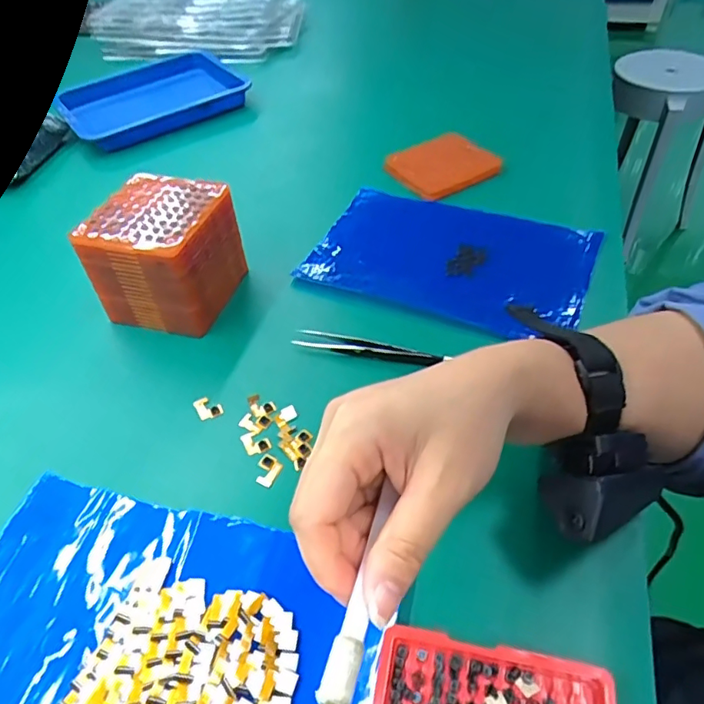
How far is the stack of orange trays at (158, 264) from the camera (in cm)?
40.6
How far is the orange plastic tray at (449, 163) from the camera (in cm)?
53.8
